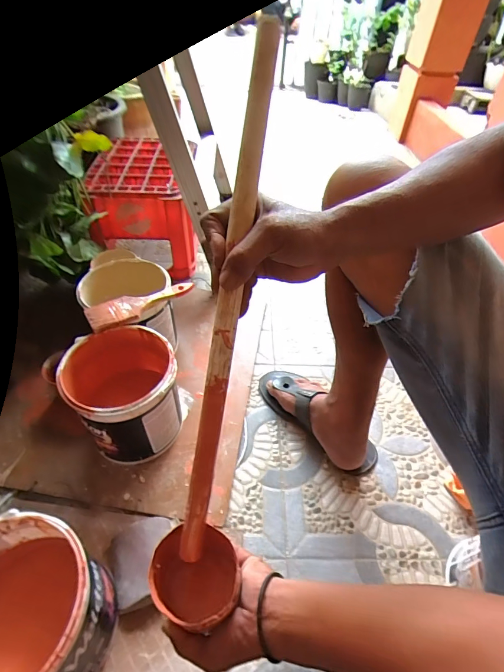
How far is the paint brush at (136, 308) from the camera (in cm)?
67.1
